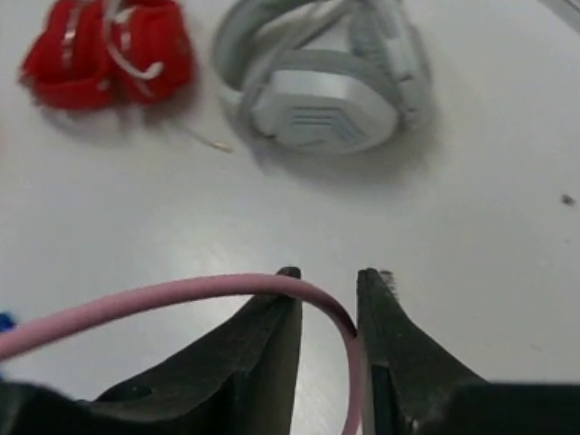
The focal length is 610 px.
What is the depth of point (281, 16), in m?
0.565
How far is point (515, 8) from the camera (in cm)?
61.1
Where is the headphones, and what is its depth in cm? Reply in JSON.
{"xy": [340, 99], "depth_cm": 43.3}
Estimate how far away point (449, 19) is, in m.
0.602
